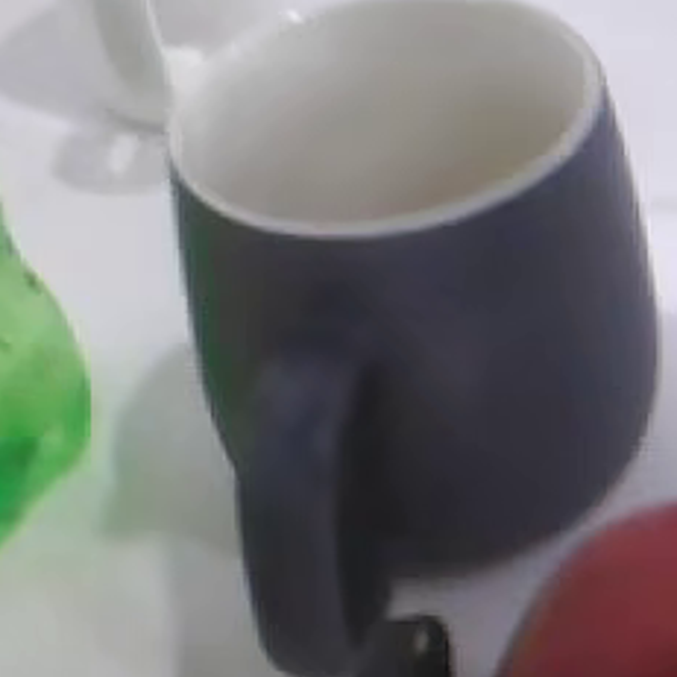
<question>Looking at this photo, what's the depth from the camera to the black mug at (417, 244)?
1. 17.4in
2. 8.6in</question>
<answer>2</answer>
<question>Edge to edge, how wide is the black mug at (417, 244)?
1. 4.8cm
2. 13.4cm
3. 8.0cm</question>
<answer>3</answer>
